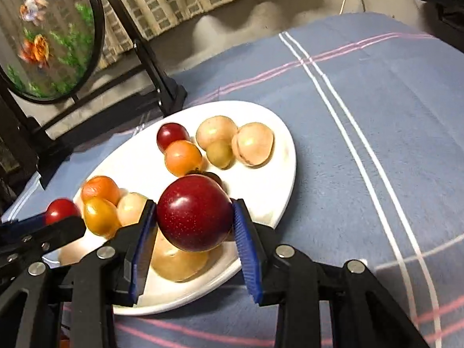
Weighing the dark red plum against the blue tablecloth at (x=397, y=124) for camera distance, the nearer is the dark red plum.
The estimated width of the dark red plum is 35 millimeters.
